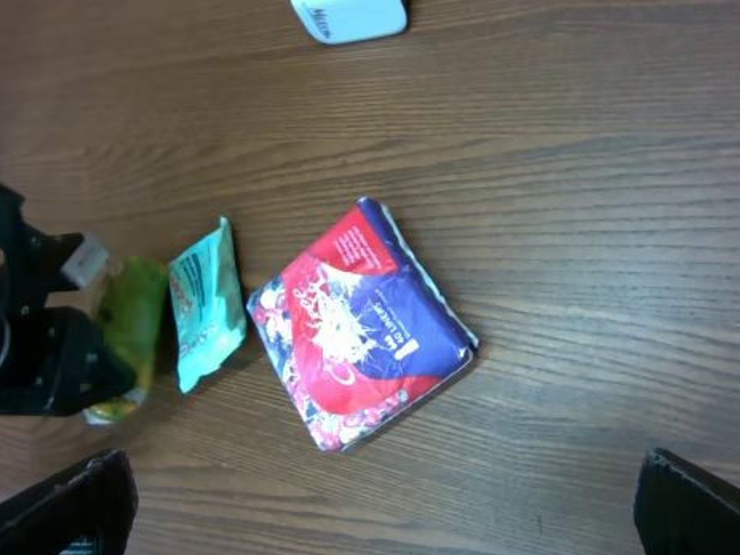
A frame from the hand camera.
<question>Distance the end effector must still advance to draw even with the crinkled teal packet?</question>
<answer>~33.3 centimetres</answer>
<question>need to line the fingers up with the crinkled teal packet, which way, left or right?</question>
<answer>left</answer>
